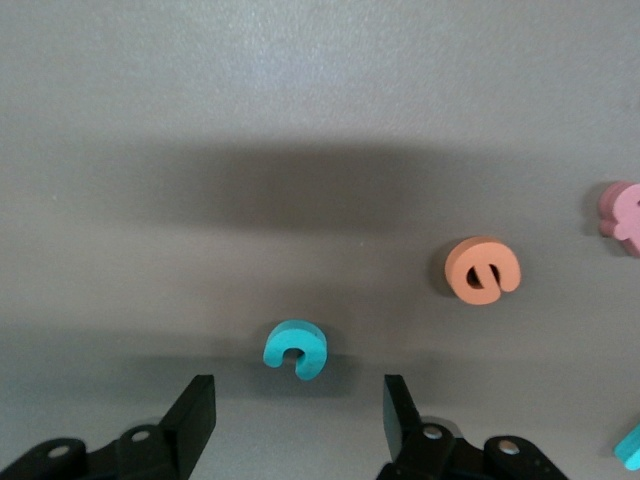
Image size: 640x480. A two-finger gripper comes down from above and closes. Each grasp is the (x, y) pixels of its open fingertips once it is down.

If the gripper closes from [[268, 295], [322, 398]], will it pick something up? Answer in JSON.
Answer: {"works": true}

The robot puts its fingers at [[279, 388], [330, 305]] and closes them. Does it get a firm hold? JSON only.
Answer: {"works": true}

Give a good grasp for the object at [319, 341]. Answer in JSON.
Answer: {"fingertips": [[241, 317], [349, 375]]}

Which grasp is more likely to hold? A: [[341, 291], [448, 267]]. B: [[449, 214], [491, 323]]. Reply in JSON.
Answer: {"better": "B", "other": "finger_hits_object"}

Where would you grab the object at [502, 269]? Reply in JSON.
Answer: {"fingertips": [[433, 311], [527, 223]]}

